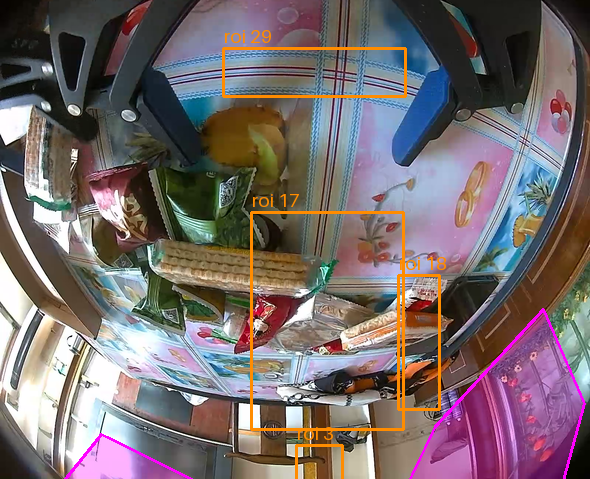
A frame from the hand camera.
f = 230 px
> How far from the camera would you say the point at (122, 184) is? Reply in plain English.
From where the picture was taken, the point at (122, 184) is about 9.2 cm away.
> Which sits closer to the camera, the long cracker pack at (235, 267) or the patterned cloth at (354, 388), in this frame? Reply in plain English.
Weighing the long cracker pack at (235, 267) against the patterned cloth at (354, 388) for camera distance, the nearer is the long cracker pack.
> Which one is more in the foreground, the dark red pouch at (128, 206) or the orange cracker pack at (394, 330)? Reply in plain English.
Depth-wise, of the dark red pouch at (128, 206) and the orange cracker pack at (394, 330), the nearer is the dark red pouch.
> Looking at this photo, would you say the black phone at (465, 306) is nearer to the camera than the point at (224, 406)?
Yes.
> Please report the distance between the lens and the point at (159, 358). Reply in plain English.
The point at (159, 358) sits 31.3 cm from the camera.
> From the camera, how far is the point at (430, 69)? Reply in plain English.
In camera coordinates, the point at (430, 69) has a depth of 8.1 cm.
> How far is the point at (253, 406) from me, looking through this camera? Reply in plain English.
The point at (253, 406) has a depth from the camera of 116.9 cm.
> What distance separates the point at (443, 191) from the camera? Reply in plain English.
The distance between the lens and the point at (443, 191) is 12.5 cm.
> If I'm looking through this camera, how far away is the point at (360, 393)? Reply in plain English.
The z-distance from the camera to the point at (360, 393) is 30.4 cm.
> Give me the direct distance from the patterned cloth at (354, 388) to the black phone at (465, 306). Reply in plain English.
From the patterned cloth at (354, 388) to the black phone at (465, 306) it is 24.1 cm.
